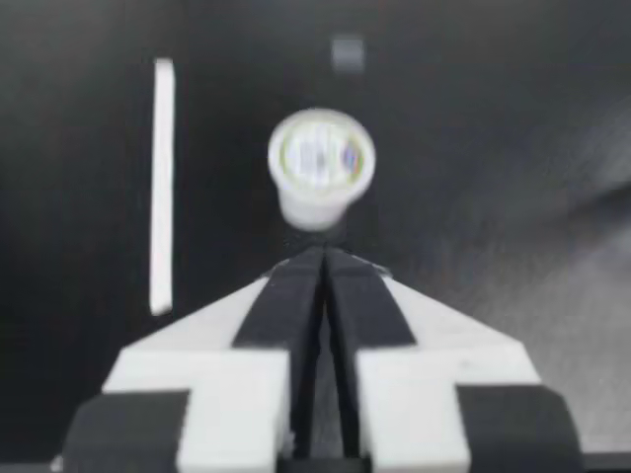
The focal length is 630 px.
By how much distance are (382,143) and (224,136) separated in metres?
0.086

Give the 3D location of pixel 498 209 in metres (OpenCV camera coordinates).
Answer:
(0.098, -0.014, 0.337)

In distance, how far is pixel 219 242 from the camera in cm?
31.7

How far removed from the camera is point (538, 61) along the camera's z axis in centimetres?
38.3

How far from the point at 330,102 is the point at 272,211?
77 millimetres

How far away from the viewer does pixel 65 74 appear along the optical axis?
35.1 centimetres

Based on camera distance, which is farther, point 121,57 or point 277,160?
point 121,57

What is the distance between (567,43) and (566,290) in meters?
0.167

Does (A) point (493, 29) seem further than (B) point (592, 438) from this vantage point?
Yes

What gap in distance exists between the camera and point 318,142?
0.292 metres

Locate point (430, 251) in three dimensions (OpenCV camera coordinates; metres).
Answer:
(0.059, 0.008, 0.324)

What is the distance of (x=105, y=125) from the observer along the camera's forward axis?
0.339 metres

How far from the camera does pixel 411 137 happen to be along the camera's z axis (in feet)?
1.153

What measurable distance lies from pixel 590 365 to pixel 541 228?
0.075m

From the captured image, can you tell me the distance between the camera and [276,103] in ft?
1.163

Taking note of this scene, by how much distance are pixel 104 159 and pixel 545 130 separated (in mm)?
246

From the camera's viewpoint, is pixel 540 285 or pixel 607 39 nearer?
pixel 540 285

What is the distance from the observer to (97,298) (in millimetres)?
300

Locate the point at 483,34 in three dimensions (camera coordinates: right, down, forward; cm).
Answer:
(10.4, -12.6, 38.9)

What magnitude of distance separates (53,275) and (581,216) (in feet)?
0.895

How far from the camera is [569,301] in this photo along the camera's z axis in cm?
31.9
